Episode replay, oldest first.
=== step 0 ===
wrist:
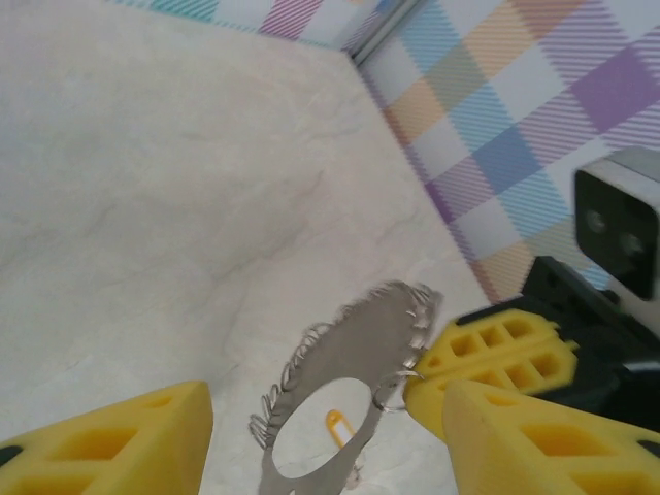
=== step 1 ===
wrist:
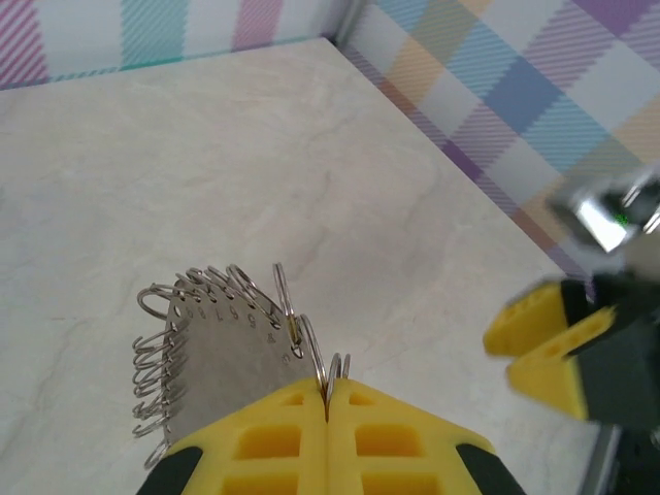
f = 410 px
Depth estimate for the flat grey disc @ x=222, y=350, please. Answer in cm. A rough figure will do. Approximately 13 cm.
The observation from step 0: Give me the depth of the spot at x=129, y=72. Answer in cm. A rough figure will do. Approximately 42 cm.
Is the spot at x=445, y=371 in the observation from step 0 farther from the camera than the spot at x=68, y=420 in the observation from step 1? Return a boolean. False
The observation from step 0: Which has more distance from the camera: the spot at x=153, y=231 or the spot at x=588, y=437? The spot at x=153, y=231.
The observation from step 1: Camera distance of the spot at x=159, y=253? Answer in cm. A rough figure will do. Approximately 39 cm.
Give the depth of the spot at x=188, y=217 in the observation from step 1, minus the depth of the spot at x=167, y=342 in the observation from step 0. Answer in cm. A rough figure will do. 10 cm.
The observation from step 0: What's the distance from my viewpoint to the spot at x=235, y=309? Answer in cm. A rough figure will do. Approximately 38 cm.
